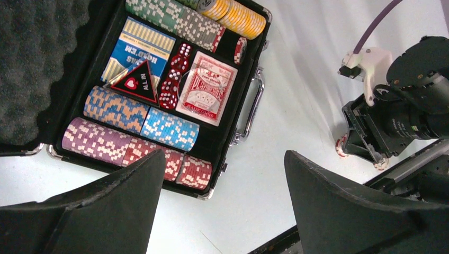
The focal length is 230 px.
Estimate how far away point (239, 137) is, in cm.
34.1
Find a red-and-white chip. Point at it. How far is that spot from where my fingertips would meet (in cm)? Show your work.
Where the fingertips would meet: at (222, 154), depth ≈ 14.9 cm
Red-and-white chip: at (197, 168), depth ≈ 29.8 cm
Forward = object depth − fingertip depth = 29.8 − 14.9 = 14.9 cm
Right of the fingertips ≈ -3.5 cm
Down from the fingertips ≈ 3.5 cm
Straight-line distance = √(forward² + right² + down²) = √(14.9² + (-3.5)² + 3.5²) = 15.7 cm
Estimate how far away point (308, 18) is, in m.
0.410
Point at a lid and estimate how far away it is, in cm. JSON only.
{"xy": [66, 24], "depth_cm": 23.9}
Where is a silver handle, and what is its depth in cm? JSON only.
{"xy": [240, 136], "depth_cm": 34.2}
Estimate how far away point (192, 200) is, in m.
0.342
